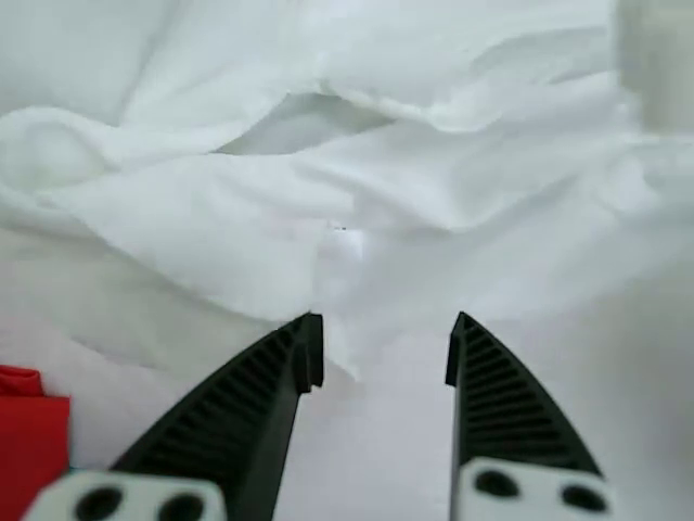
point 407,25 distance from viewpoint: 5.6 inches.
point 198,416 vs point 143,66 nearer: Point 198,416.
depth of point 81,75: 5.7 inches.
straight-line distance point 81,75 to point 607,51: 6.1 inches.
range to point 607,51: 5.7 inches.
